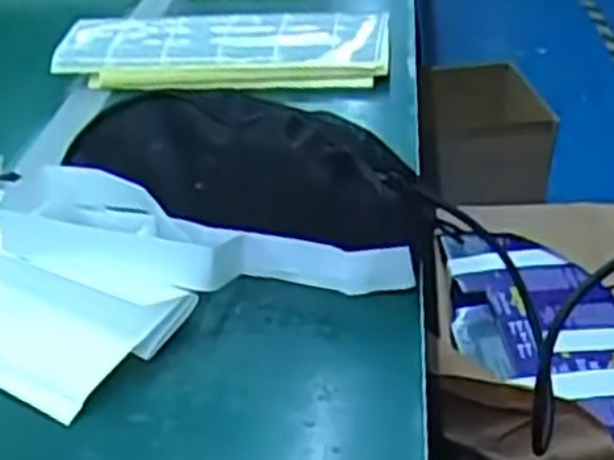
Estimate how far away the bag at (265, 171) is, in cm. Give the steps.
Endpoints: (70, 143), (423, 206)
Real span ≈ 25.3 cm
Apparent span = √((423 - 70)² + (206 - 143)²) = 359 px
Focal length ≈ 890 px
Distance from the camera = focal length · real span / apparent span = 890 · 25.3 / 359 = 62.7 cm
